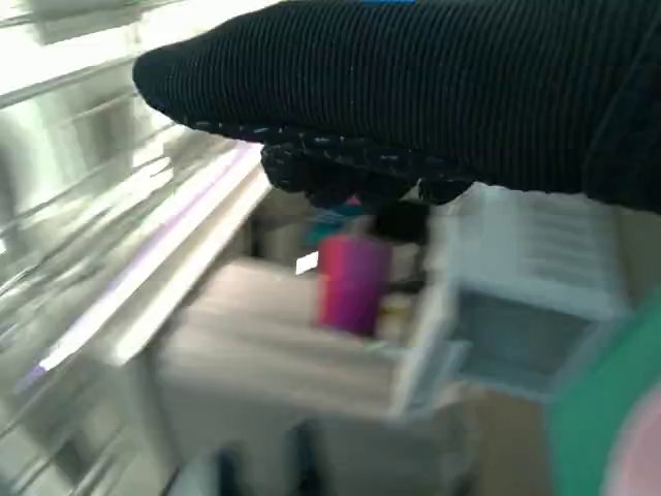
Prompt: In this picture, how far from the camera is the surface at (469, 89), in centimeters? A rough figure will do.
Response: 6 centimeters.

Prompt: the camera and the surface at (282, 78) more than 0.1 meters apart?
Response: No.

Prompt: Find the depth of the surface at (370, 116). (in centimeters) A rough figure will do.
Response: 6 centimeters.

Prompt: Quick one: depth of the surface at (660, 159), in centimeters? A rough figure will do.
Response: 5 centimeters.

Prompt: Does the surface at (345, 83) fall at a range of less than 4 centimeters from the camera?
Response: No.

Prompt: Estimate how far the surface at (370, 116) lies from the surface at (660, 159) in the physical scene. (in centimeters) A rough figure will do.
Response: 4 centimeters.

